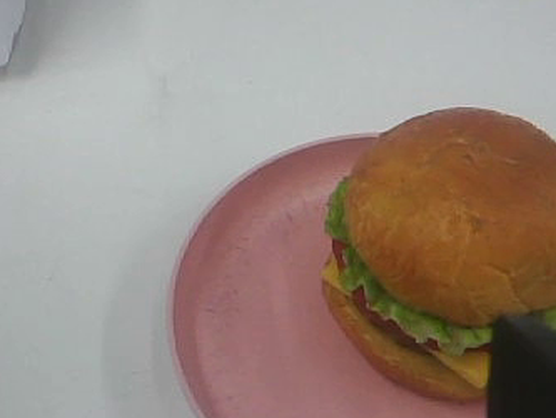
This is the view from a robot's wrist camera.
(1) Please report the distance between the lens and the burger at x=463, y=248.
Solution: I'd say 33 centimetres.
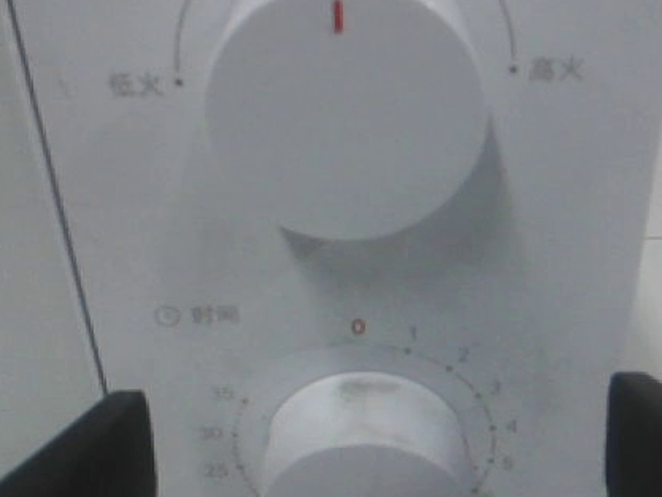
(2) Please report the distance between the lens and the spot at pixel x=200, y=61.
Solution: I'd say 11 centimetres.
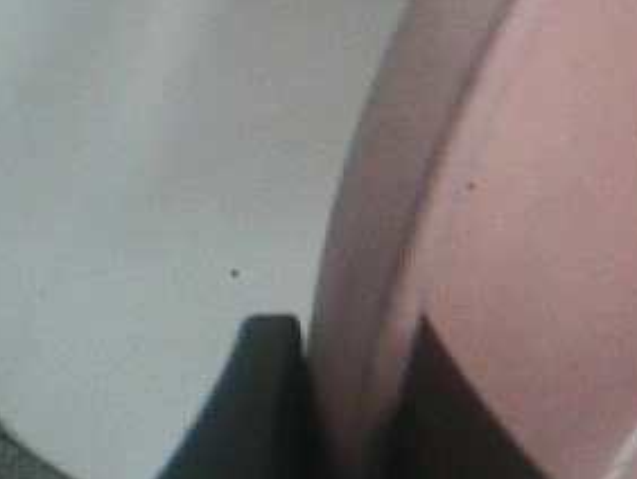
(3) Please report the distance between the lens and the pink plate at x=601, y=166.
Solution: I'd say 12 centimetres.
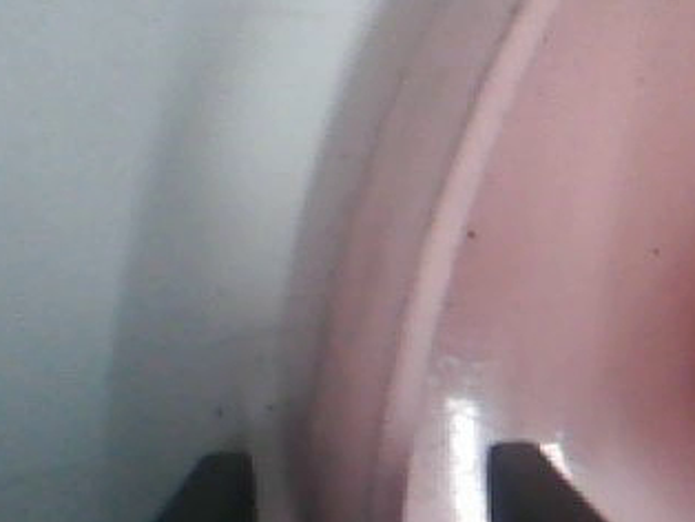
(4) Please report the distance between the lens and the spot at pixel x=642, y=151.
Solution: I'd say 14 centimetres.
